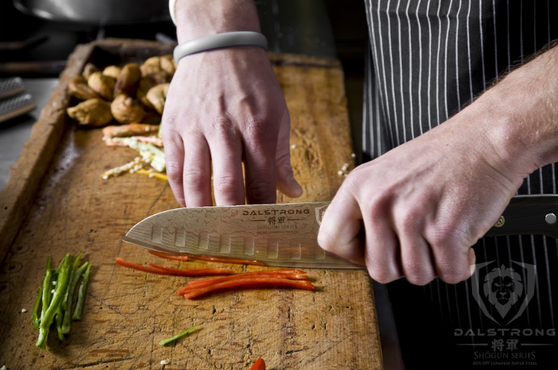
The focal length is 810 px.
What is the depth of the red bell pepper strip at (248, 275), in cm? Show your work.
Edge pixels: (190, 281), (305, 273)
True size: about 8.6 cm
Size in the image = sqrt((305 - 190)^2 + (281 - 273)^2) = 115 px
Distance from the camera = focal length * true size / size in the image = 810 * 8.6 / 115 = 60.6 cm
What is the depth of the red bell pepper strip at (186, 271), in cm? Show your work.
Edge pixels: (151, 267), (235, 272)
True size: about 6.3 cm
Size in the image = sqrt((235 - 151)^2 + (272 - 267)^2) = 84 px
Distance from the camera = focal length * true size / size in the image = 810 * 6.3 / 84 = 60.8 cm
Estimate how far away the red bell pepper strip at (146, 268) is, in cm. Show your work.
Edge pixels: (115, 260), (171, 275)
True size: about 4.4 cm
Size in the image = sqrt((171 - 115)^2 + (275 - 260)^2) = 58 px
Distance from the camera = focal length * true size / size in the image = 810 * 4.4 / 58 = 61.4 cm
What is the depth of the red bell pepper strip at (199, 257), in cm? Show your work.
Edge pixels: (152, 254), (265, 265)
True size: about 8.7 cm
Size in the image = sqrt((265 - 152)^2 + (265 - 254)^2) = 114 px
Distance from the camera = focal length * true size / size in the image = 810 * 8.7 / 114 = 61.8 cm
